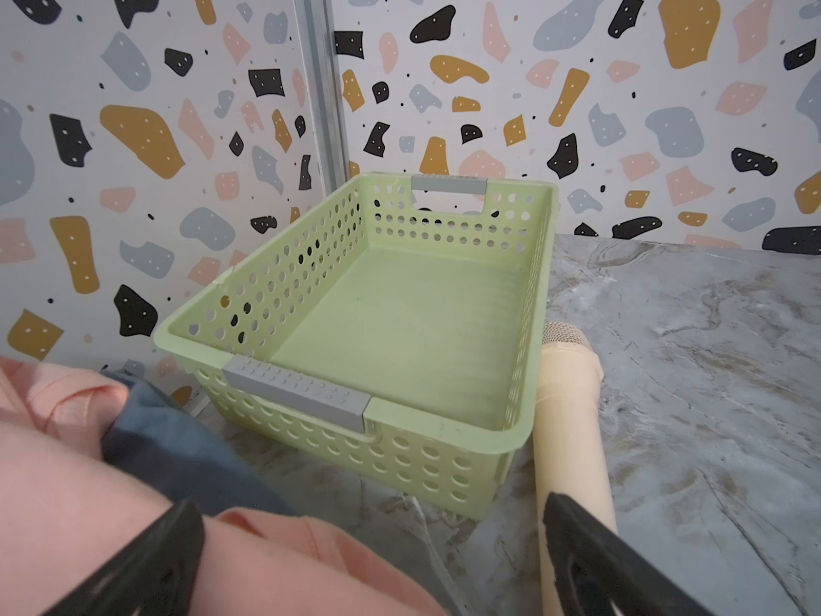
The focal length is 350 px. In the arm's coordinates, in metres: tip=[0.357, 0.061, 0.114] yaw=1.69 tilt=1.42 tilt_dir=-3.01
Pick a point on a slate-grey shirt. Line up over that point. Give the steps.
Slate-grey shirt: at (164, 441)
Where the gripper would land: (378, 584)
Offset right in the picture ≈ -0.089 m
Offset up in the picture ≈ 0.046 m
Picture right, in the arm's axes = (cos(yaw), sin(yaw)) = (cos(1.69), sin(1.69)) = (-0.119, 0.993)
Picture up, in the arm's axes = (-sin(yaw), cos(yaw)) = (-0.993, -0.119)
Move = offset right · picture right + offset up · picture up = -0.089 · (-0.119, 0.993) + 0.046 · (-0.993, -0.119) = (-0.035, -0.094) m
New position = tip + move = (0.357, 0.061) + (-0.035, -0.094) = (0.322, -0.033) m
Distance to move = √((-0.035)² + (-0.094)²) = 0.100 m
Already lined up (within 0.02 m)? 0.100 ≥ 0.02, so no
